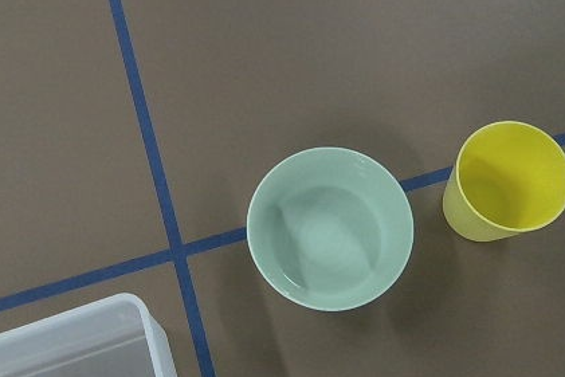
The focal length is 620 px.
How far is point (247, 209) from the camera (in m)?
0.502
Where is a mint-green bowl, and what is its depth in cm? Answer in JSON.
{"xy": [329, 216], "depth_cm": 49.7}
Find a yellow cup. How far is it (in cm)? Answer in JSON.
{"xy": [510, 179], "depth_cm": 48.5}
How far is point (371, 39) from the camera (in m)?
0.539
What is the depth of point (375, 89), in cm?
52.7
